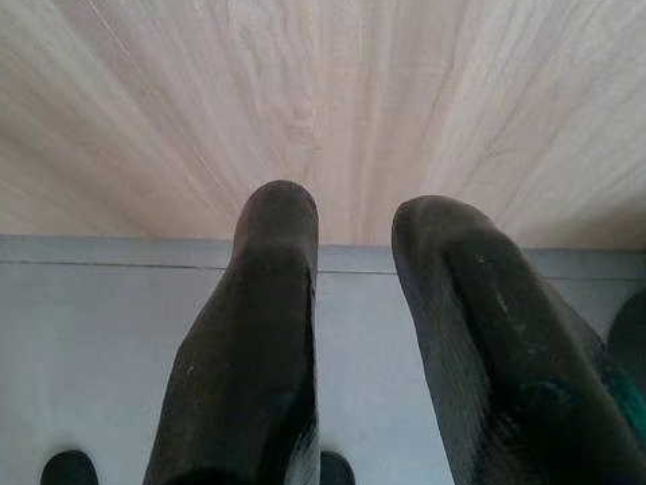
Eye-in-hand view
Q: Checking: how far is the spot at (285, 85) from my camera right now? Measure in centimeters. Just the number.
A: 30.0
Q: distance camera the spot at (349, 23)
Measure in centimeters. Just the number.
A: 24.3
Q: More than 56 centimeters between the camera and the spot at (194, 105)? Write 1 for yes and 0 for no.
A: 0
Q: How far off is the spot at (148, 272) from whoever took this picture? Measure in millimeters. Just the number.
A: 704
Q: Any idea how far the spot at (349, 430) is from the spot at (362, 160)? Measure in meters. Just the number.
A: 0.372
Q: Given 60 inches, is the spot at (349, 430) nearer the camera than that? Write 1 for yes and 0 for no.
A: 1
